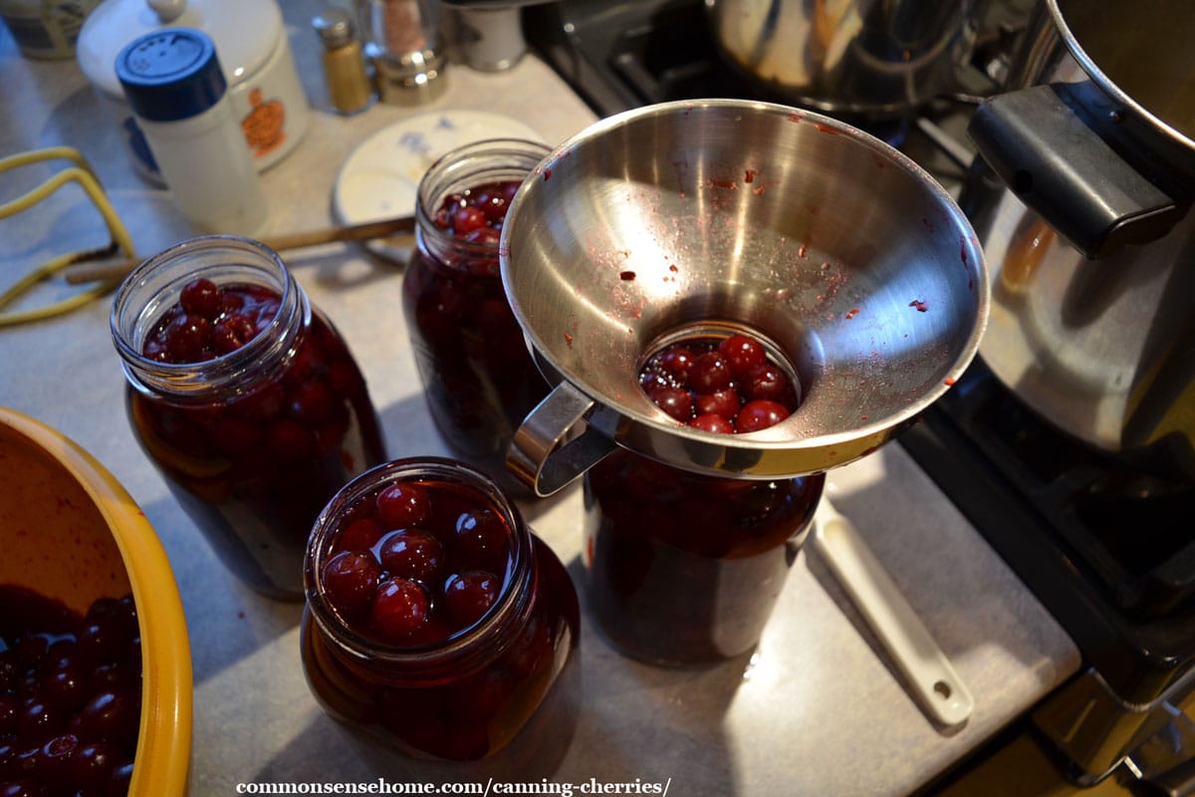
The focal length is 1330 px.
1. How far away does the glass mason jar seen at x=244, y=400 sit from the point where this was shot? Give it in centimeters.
49.2 cm
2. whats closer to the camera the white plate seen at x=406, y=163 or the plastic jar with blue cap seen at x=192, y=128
the plastic jar with blue cap
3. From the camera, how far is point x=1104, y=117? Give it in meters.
0.462 m
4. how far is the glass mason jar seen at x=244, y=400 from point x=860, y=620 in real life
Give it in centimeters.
27.0 cm
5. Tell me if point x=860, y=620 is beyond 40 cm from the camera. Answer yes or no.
yes
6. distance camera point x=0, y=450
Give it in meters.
0.517 m
